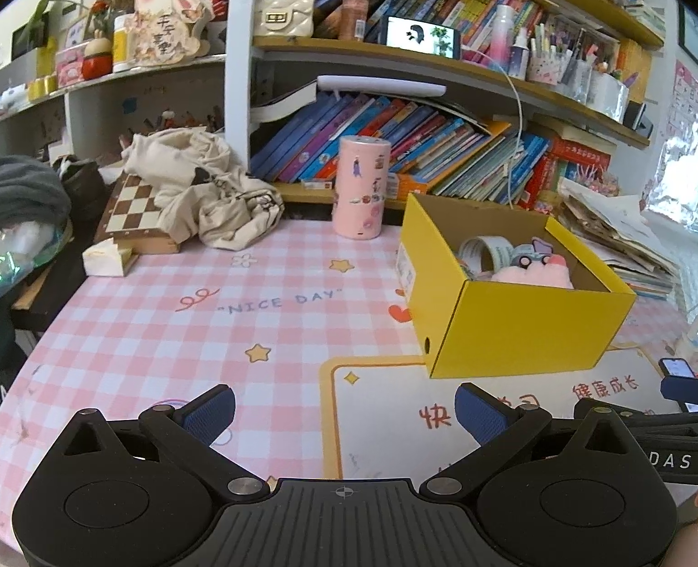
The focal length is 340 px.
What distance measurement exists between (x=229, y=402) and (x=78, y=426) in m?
0.061

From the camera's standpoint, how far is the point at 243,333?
0.351 meters

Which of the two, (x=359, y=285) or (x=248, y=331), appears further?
(x=359, y=285)

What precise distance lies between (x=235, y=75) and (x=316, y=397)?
496mm

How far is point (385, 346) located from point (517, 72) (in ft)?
1.857

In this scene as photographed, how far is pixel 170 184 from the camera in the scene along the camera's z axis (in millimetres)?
451

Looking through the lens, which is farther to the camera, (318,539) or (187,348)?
(187,348)

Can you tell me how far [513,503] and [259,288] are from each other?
40.3cm

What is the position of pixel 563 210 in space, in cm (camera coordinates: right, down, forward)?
(51.5, -18.3, 69.2)

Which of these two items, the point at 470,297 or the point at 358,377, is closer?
the point at 470,297

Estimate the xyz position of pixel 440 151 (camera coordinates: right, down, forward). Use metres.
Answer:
(0.187, -0.273, 0.644)

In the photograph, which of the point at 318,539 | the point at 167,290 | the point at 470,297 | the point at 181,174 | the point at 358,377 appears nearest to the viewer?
the point at 318,539

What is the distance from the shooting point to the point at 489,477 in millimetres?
59

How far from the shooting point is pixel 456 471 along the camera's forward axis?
62 millimetres

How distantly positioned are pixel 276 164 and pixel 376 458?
56.8 cm

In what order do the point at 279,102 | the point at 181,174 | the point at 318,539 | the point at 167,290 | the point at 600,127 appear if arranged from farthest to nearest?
the point at 600,127
the point at 279,102
the point at 181,174
the point at 167,290
the point at 318,539

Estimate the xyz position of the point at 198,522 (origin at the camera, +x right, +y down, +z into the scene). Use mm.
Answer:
(-26, 40, 43)

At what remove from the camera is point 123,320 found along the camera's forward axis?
0.343 metres

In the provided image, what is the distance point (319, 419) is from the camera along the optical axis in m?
0.273

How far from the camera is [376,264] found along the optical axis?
50.2 cm

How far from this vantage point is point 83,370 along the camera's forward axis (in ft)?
0.890

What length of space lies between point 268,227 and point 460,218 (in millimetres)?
302

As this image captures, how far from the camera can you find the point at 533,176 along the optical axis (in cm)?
68.5
